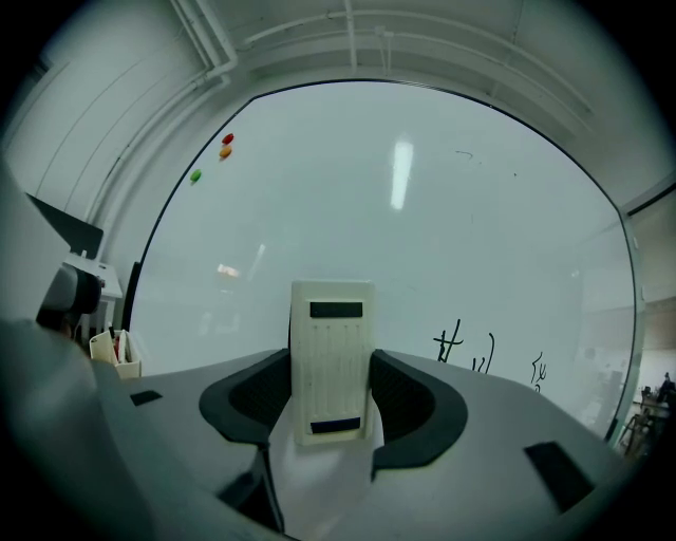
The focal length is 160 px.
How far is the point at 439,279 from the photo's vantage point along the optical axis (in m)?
0.12

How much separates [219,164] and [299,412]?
381 millimetres

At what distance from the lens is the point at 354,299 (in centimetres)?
9.1

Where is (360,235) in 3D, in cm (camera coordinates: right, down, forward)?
(2.2, -3.1, 13.8)

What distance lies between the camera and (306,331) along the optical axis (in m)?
0.08

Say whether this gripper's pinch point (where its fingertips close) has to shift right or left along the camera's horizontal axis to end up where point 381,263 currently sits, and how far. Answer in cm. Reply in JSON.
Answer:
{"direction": "right", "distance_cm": 4.5}

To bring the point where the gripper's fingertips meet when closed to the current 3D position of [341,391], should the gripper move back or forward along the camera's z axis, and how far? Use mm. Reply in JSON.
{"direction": "back", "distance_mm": 25}

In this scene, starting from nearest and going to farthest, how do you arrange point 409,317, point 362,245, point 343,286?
point 343,286 < point 409,317 < point 362,245

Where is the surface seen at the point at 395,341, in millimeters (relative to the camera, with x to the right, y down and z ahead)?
(45, 55, 111)

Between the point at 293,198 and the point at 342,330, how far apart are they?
147 mm

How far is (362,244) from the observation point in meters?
0.14

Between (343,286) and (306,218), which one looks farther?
(306,218)

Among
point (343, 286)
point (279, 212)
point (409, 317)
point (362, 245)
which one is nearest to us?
point (343, 286)

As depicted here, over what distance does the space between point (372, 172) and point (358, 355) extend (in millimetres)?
170

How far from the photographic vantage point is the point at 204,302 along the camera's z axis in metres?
0.16

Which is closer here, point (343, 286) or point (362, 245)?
point (343, 286)

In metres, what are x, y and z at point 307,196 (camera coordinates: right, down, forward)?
(-0.030, -0.079, 0.161)

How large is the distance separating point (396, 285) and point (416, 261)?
0.03 meters

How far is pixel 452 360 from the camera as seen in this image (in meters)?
0.10

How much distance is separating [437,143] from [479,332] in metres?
0.22

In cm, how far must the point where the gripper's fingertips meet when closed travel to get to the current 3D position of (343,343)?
2.8

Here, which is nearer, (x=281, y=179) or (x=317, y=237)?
(x=317, y=237)

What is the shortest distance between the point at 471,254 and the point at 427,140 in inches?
6.20

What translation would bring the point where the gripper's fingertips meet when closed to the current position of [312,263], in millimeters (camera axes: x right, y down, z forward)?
(-14, -58, 34)

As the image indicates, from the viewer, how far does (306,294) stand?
8.8 centimetres

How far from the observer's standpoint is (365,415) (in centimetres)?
8.0

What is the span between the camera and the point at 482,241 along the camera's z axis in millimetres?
115
